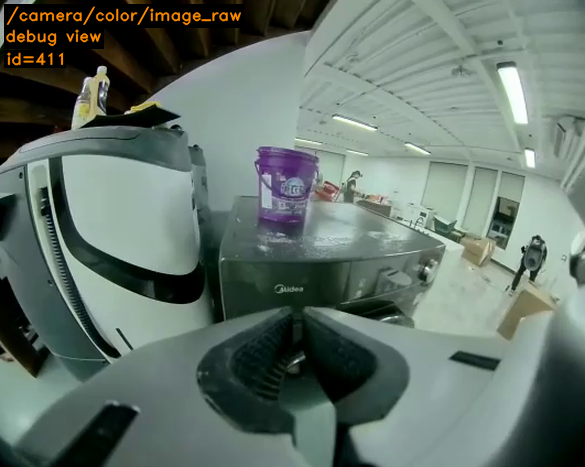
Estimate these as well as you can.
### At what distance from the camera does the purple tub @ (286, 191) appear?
Approx. 0.39 metres

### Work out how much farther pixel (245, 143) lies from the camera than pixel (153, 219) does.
Approx. 1.11 metres

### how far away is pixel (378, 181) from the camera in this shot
Approx. 5.87 metres

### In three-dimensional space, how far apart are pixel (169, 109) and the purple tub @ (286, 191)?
Approx. 1.61 metres

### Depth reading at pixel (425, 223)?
Approx. 4.42 metres

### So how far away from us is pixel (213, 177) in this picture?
Approx. 1.43 metres

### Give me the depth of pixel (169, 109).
Approx. 1.05 metres

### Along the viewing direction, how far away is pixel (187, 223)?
Approx. 0.45 metres

